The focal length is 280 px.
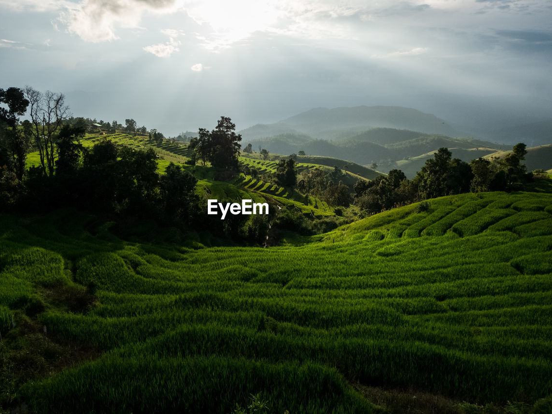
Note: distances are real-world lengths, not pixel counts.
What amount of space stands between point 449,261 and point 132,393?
68.0 feet

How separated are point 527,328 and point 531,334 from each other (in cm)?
42

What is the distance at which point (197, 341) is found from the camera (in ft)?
31.4

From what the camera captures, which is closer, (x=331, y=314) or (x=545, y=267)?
(x=331, y=314)

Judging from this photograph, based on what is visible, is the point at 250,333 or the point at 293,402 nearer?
the point at 293,402

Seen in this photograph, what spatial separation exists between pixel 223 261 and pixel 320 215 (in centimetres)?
4390

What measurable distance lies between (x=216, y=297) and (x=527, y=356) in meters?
12.6

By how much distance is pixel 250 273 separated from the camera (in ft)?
63.8

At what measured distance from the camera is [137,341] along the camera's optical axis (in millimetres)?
10125

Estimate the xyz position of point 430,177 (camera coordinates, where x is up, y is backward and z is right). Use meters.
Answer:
(6.13, -57.80, 32.44)

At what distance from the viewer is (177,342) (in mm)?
9447

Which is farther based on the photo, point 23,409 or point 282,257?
point 282,257

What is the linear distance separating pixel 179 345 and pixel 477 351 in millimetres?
10233

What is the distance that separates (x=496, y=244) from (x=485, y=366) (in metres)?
18.1

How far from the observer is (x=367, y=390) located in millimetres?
7470

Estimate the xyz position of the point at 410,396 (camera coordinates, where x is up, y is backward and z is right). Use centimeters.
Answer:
(-488, -710, 348)

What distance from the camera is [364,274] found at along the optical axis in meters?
19.3

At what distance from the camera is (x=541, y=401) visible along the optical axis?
6.64 m

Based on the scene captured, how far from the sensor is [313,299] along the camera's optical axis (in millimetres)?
14664

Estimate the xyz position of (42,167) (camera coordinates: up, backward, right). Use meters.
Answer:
(3.91, -28.71, -23.05)

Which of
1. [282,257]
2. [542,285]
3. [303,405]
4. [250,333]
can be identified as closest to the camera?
[303,405]

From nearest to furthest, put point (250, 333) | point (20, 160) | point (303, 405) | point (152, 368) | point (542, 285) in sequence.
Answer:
point (303, 405) < point (152, 368) < point (250, 333) < point (542, 285) < point (20, 160)

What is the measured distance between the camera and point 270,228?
4318 cm
